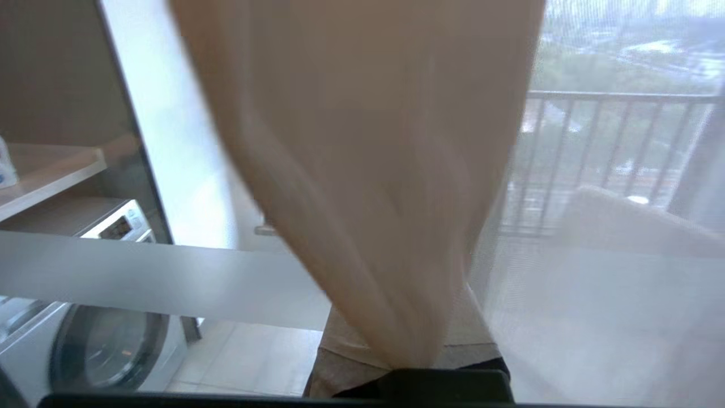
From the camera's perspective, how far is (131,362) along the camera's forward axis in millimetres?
1214
